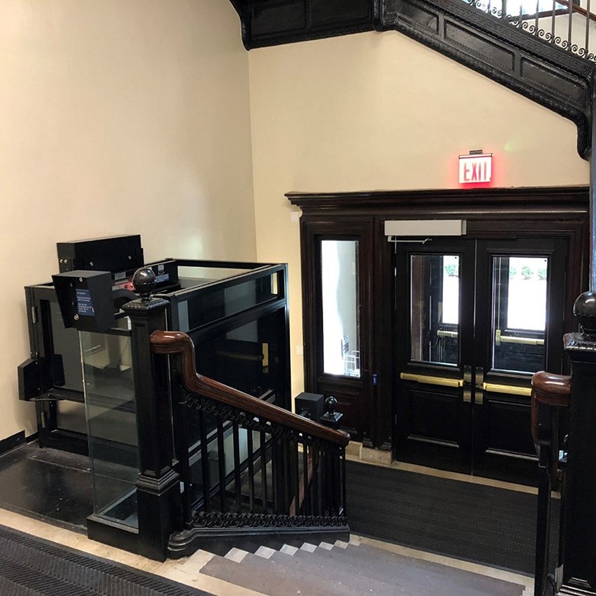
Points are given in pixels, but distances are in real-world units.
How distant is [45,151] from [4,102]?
1.17 ft

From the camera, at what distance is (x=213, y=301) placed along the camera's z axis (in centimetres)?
317

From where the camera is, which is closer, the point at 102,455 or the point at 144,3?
the point at 102,455

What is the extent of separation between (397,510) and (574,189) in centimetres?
301

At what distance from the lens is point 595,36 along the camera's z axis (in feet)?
15.8

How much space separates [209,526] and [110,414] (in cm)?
65

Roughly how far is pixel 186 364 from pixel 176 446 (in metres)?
0.41

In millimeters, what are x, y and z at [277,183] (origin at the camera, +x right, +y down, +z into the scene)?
(-210, -1151, 5789)

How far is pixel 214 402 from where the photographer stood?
2.46 m

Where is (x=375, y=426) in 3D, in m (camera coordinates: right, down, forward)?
(0.77, 1.28, 5.70)

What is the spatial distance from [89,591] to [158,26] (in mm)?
3939

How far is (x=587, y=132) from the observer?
14.4 ft

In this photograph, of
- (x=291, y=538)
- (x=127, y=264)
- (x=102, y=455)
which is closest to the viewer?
(x=102, y=455)

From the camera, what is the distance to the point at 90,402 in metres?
2.46

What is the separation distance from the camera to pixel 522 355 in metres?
5.17

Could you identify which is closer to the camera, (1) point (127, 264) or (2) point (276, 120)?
(1) point (127, 264)

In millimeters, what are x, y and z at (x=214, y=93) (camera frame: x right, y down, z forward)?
(-745, -1838, 5152)

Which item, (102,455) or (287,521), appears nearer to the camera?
(102,455)

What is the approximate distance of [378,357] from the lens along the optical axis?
5.60 metres

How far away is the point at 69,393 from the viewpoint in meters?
3.34

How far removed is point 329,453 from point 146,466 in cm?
170

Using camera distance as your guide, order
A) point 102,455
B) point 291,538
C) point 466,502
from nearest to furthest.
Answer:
1. point 102,455
2. point 291,538
3. point 466,502

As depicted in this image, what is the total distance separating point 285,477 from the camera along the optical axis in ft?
11.4
